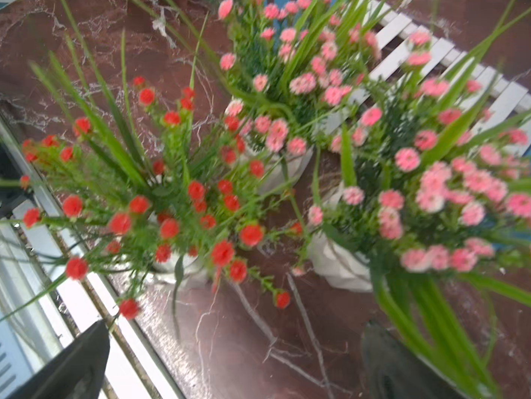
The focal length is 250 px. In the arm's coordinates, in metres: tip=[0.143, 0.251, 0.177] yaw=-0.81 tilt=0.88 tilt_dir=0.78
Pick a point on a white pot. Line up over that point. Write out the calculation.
White pot: pixel (346, 274)
Where the gripper would land: (240, 318)
Offset right in the image ~ 0.085 m
Offset up in the image ~ 0.033 m
Image right, in the arm's axes = (cos(yaw), sin(yaw)) = (cos(-0.81), sin(-0.81)) = (0.689, -0.724)
Image up, in the arm's axes = (-sin(yaw), cos(yaw)) = (0.724, 0.689)
Move = offset right * image right + offset up * image up = 0.085 * (0.689, -0.724) + 0.033 * (0.724, 0.689) = (0.082, -0.039) m
New position = tip + move = (0.143, 0.251) + (0.082, -0.039) = (0.225, 0.212) m
Distance to move = sqrt(0.082**2 + (-0.039)**2) = 0.091 m
Lined up before the move (within 0.02 m)? 0.091 >= 0.02, so no
